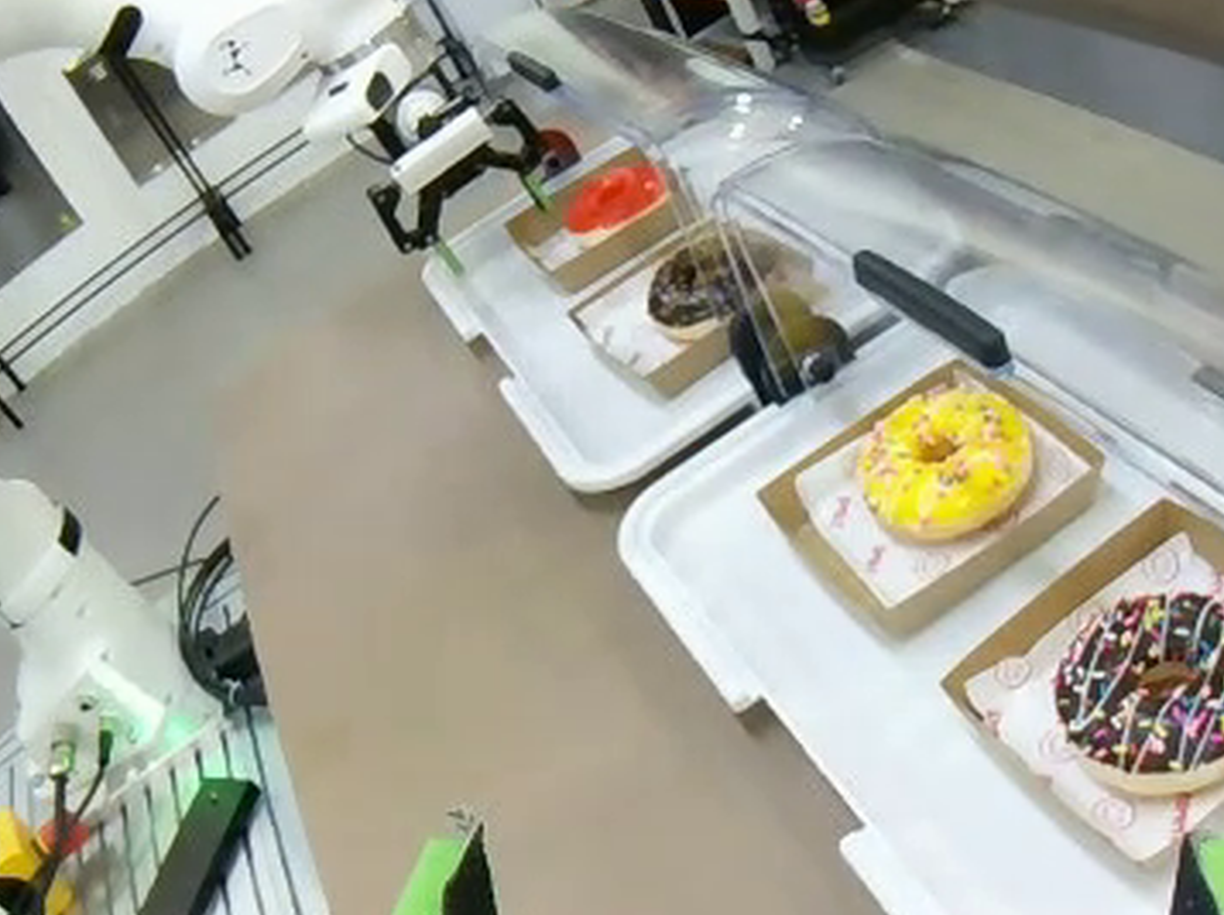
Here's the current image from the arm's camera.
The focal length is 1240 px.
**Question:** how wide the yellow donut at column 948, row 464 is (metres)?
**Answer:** 0.091 m

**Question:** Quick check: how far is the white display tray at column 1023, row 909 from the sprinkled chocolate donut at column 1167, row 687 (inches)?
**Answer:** 4.2 in

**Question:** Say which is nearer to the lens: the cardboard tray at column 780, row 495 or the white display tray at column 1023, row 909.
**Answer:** The white display tray

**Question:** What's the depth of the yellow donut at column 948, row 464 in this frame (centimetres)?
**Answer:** 63.3 cm

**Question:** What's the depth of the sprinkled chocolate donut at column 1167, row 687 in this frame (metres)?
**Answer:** 0.488 m

